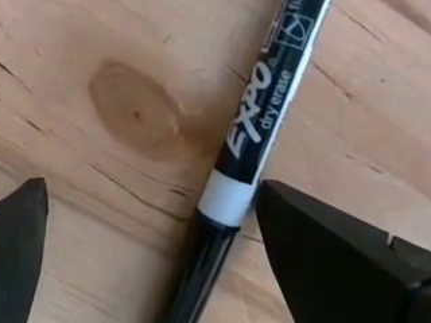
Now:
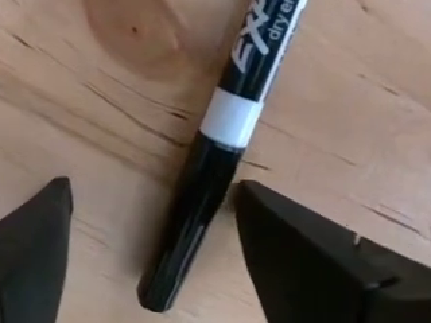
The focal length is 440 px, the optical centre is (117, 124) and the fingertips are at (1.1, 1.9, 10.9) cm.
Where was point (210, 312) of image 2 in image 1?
out of view
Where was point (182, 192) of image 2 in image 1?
[182, 263]
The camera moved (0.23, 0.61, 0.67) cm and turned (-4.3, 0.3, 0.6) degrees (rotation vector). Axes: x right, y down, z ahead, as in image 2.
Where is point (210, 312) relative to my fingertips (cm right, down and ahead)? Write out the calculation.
In image 1: out of view, so can't triangulate
Depth ≈ 12.4 cm
Right of the camera = (x - centre x) · depth / focal length = (210 - 117) · 12.4 / 440 = 2.6 cm
Down from the camera = (y - centre y) · depth / focal length = (312 - 124) · 12.4 / 440 = 5.3 cm
From the fingertips = (right, down, depth) - fingertips = (2.6, 5.3, 12.4) - (1.1, 1.9, 10.9) = (1.5, 3.4, 1.5) cm
Would the fingertips close on that exact spot? no
